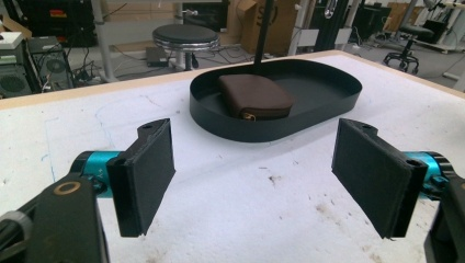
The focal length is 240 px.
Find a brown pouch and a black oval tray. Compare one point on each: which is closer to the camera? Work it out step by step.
Brown pouch: at (259, 101), depth ≈ 29.5 cm
Black oval tray: at (325, 90), depth ≈ 42.8 cm
Compare the depths: 29.5 < 42.8
Closer to the camera: brown pouch
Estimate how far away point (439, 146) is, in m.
0.313
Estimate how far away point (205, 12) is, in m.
2.597
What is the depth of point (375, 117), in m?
0.360
